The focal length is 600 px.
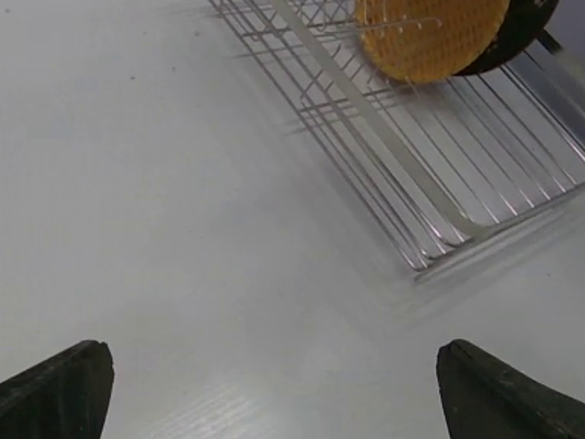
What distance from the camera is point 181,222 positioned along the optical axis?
0.488 m

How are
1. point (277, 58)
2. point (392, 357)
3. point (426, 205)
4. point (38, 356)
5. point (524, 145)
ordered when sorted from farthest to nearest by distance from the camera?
point (524, 145), point (277, 58), point (426, 205), point (392, 357), point (38, 356)

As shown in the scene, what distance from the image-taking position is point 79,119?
0.516 m

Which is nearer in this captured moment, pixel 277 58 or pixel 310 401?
pixel 310 401

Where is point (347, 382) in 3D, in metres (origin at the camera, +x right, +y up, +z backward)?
(0.043, -0.127, -0.452)

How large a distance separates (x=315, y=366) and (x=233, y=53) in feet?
1.134

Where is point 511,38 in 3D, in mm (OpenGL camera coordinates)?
(227, 186, -633)

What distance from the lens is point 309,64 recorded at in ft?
2.178

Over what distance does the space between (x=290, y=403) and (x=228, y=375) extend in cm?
5.0

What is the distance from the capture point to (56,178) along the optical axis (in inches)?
18.64

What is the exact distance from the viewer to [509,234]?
2.032 ft

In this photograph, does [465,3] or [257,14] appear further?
[257,14]

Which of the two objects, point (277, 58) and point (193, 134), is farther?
point (277, 58)

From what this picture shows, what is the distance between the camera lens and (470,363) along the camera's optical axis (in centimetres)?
12.2

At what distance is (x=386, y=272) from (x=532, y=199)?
23.8 centimetres

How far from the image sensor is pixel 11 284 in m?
0.410

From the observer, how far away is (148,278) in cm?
44.8

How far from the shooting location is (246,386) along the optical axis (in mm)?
423

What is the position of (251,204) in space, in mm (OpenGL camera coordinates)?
(-36, 12, -524)

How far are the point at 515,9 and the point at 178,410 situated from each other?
513 millimetres

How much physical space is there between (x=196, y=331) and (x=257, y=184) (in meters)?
0.160

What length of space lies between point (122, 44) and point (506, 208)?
1.398 feet

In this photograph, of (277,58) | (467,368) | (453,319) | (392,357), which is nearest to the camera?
(467,368)
